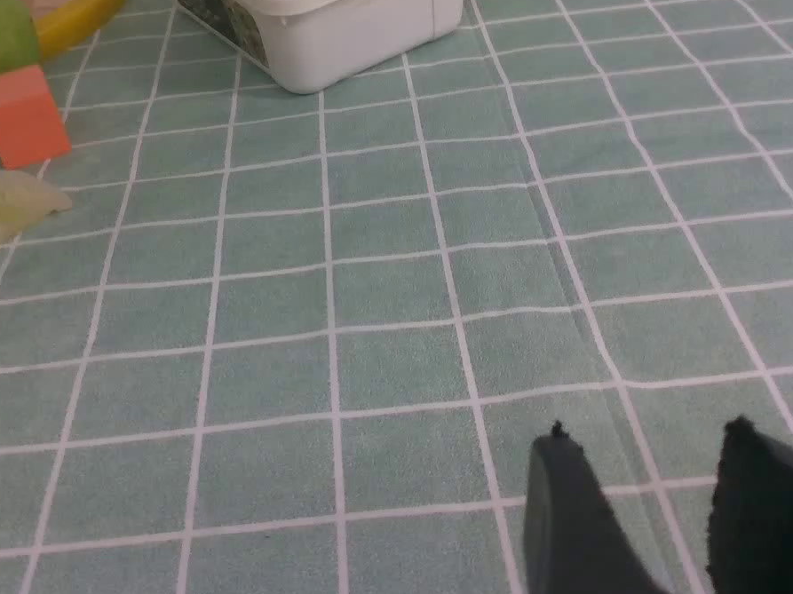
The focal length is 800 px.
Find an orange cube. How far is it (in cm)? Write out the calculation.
Position in the image: (19, 113)
Opposite edges: (4, 73), (39, 162)
Size in pixels = sqrt((39 - 4)^2 + (162 - 73)^2) = 96 px
Physical size ≈ 4.7 cm
Depth = focal length * physical size / size in pixels = 800 * 4.7 / 96 = 39.2 cm
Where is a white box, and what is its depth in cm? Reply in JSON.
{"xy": [315, 35], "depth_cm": 41.6}
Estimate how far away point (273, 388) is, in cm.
29.3
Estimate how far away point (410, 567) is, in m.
0.236
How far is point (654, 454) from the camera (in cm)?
25.3
